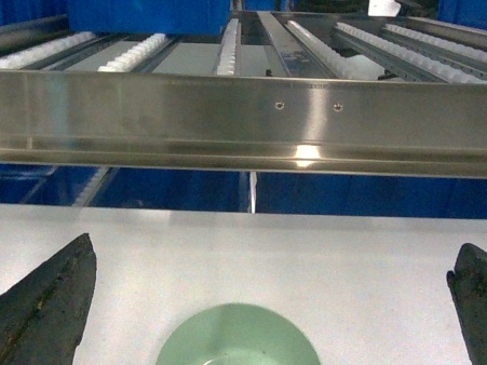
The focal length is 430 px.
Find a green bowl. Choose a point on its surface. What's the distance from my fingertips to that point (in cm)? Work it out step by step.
Where the fingertips would meet: pixel (274, 251), depth ≈ 10.1 cm
Green bowl: pixel (238, 362), depth ≈ 35.4 cm
Forward = object depth − fingertip depth = 35.4 − 10.1 = 25.3 cm
Right of the fingertips ≈ -0.8 cm
Down from the fingertips ≈ 14.9 cm
Distance = √(forward² + right² + down²) = √(25.3² + (-0.8)² + 14.9²) = 29.4 cm
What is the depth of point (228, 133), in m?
0.442
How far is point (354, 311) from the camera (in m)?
0.407
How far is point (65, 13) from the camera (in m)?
1.047
